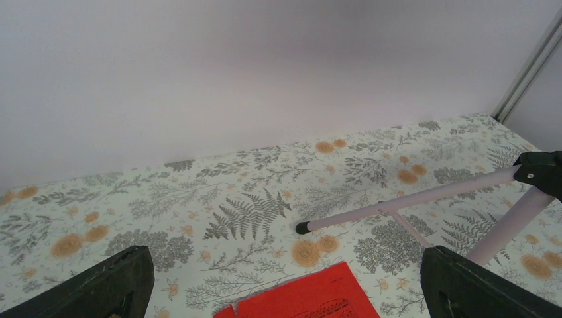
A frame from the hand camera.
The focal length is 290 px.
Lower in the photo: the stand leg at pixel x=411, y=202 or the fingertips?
the fingertips

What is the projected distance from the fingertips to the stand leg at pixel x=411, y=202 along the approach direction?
21 cm

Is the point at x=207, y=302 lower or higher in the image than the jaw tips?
lower

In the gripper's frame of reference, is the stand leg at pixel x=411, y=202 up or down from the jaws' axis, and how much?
down 12 cm

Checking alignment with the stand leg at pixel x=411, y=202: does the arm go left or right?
right

